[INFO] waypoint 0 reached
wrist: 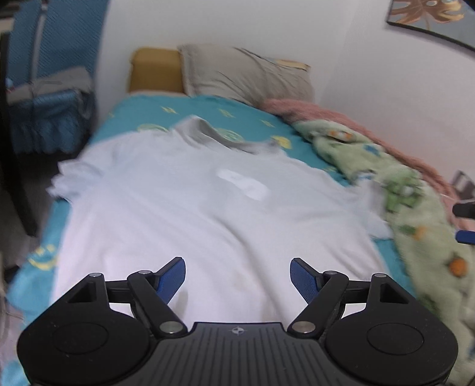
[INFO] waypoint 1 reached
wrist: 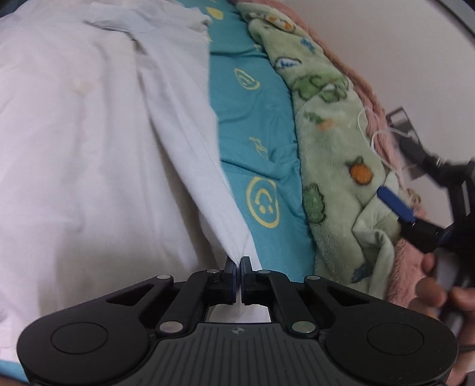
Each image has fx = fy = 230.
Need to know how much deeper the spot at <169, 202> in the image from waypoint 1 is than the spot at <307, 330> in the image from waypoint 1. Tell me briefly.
Around 0.146 meters deeper.

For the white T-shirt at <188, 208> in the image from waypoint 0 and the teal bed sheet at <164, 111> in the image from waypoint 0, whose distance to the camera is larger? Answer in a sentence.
The teal bed sheet, it's more distant.

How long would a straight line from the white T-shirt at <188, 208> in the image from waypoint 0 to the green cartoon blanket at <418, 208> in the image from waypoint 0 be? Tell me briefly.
roughly 0.538 meters

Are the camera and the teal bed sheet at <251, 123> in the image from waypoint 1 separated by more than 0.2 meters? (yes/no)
yes

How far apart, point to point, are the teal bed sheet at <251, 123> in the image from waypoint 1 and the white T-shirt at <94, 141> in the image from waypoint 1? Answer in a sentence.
I get 0.284 meters.

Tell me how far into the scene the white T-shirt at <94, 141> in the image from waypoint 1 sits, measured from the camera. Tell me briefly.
Looks like 0.175 meters.

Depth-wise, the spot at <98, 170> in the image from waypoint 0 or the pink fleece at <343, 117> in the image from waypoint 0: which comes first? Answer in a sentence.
It looks like the spot at <98, 170> in the image from waypoint 0 is nearer.

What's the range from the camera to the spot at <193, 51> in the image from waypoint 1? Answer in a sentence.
The camera is 0.315 meters from the spot at <193, 51> in the image from waypoint 1.

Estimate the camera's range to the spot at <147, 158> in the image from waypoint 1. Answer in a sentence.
It's roughly 0.203 meters from the lens.

